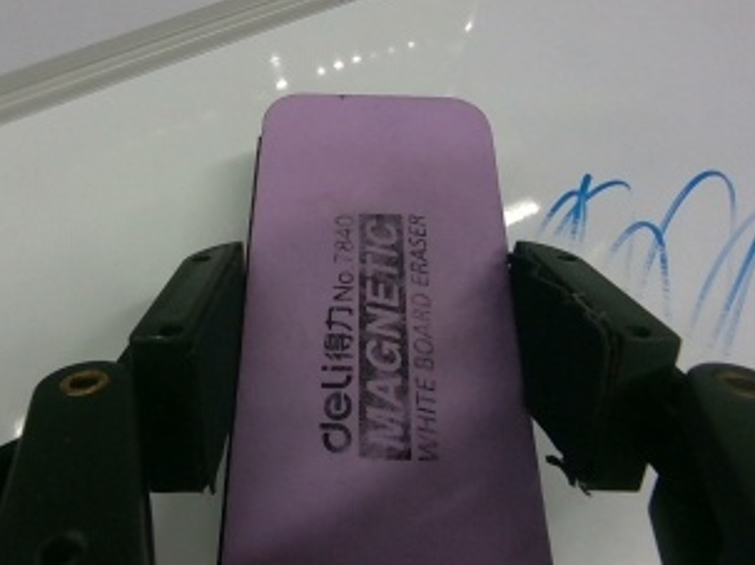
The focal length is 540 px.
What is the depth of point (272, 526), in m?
0.073
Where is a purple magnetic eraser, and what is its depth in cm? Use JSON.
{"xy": [382, 474], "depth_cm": 7.6}
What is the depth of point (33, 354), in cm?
12.2
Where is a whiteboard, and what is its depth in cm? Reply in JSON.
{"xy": [659, 83], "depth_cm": 15.8}
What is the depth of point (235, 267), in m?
0.087
